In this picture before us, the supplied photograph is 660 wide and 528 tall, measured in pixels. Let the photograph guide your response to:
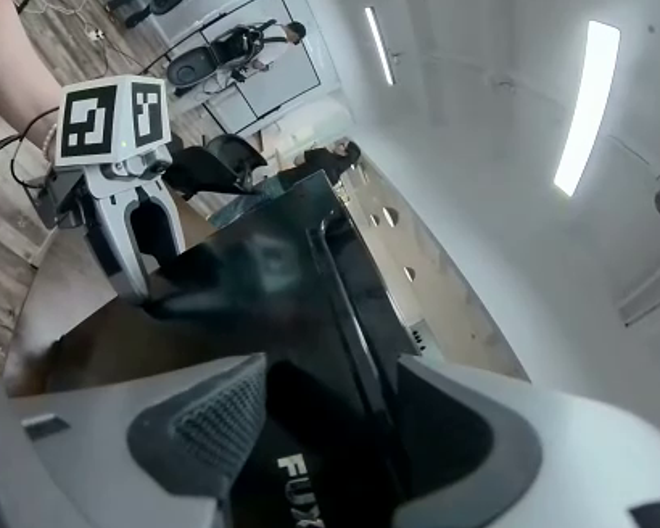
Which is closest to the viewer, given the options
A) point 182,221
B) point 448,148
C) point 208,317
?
point 208,317

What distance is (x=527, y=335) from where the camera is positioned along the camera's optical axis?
7.021 feet

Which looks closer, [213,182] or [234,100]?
[213,182]

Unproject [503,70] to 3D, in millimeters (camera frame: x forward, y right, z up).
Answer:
(1980, 2075, 2235)

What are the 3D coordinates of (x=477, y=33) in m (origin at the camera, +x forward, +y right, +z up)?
(1.904, 1.813, 2.735)

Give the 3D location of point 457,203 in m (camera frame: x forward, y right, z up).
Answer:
(3.202, 1.852, 0.843)

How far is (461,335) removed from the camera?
5.46 metres

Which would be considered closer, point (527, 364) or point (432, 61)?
point (527, 364)

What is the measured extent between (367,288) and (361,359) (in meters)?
0.04

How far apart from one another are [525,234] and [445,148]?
2.10 metres

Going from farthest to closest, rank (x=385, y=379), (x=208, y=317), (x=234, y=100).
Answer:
1. (x=234, y=100)
2. (x=208, y=317)
3. (x=385, y=379)

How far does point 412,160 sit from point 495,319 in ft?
9.74

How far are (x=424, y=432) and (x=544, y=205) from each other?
3.83 meters

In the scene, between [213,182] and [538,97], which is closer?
[213,182]

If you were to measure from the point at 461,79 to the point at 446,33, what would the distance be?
2.314ft

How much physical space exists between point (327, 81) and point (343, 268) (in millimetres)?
5541

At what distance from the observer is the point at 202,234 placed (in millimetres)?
835

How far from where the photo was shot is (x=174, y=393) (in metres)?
0.07

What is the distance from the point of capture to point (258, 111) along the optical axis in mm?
2725

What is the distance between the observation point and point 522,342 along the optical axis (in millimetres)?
2137

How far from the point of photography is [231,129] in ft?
9.37

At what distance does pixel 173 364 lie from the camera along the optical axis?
0.15 meters

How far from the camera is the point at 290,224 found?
6.86 inches
